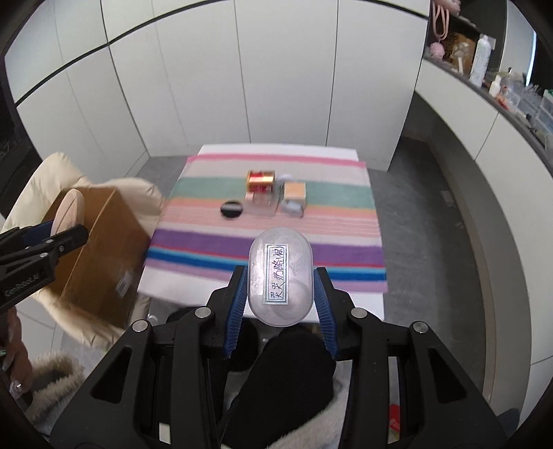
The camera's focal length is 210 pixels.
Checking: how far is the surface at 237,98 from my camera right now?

40.6 in

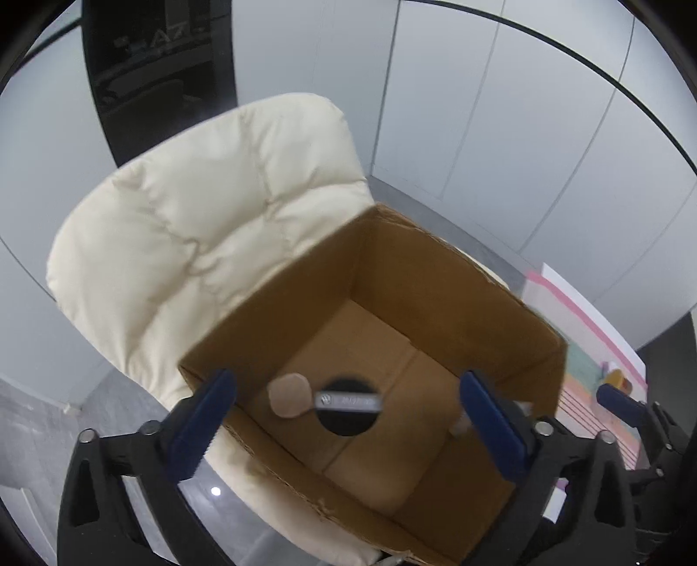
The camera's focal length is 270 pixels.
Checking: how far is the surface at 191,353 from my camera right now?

7.0 in

